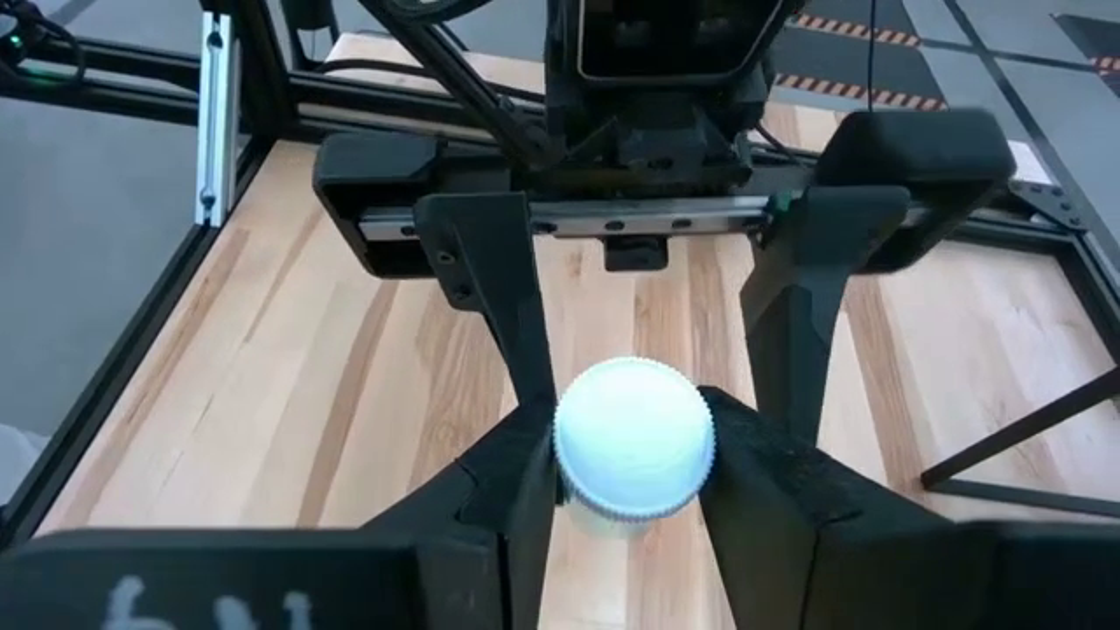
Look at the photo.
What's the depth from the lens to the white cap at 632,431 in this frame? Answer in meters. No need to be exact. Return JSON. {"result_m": 0.09}
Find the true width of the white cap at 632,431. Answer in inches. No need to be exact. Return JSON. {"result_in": 1}
